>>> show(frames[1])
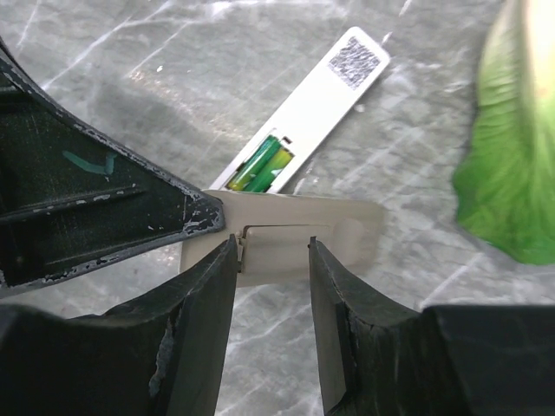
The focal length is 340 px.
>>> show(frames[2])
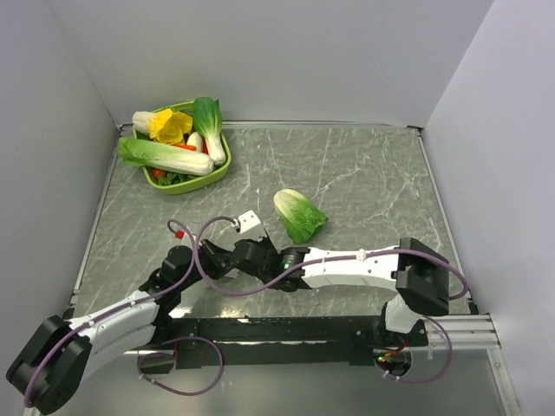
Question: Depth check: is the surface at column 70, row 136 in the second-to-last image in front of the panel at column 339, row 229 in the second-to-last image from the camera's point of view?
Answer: yes

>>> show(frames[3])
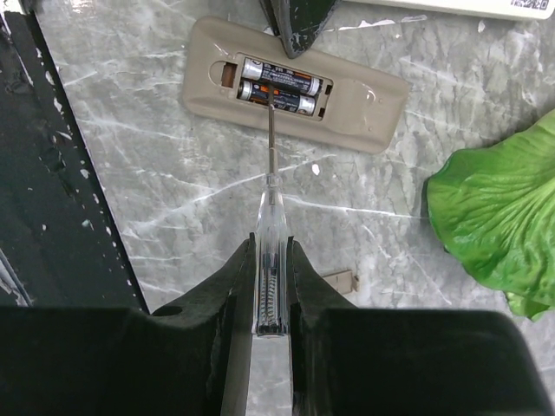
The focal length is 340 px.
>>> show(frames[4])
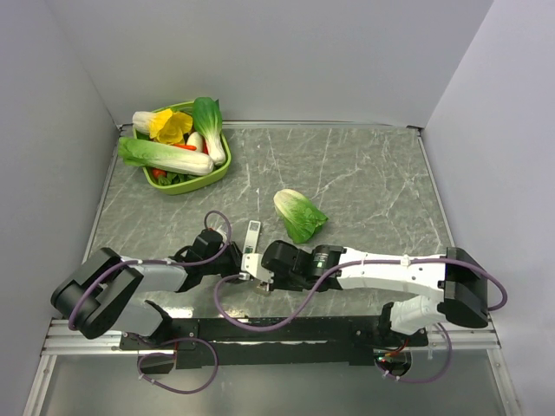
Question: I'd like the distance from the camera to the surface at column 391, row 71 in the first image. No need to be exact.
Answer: 0.25 m

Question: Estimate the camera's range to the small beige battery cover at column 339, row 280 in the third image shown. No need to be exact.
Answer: 0.28 m

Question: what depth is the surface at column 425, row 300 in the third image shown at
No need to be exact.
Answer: 0.32 m

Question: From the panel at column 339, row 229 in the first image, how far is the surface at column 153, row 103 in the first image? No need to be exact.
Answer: 0.15 m

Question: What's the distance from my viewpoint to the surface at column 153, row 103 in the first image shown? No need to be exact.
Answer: 0.23 m

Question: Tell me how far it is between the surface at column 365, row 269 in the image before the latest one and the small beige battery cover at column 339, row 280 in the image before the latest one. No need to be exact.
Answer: 0.03 m

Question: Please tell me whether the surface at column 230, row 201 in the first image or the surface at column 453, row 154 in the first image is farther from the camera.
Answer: the surface at column 453, row 154 in the first image

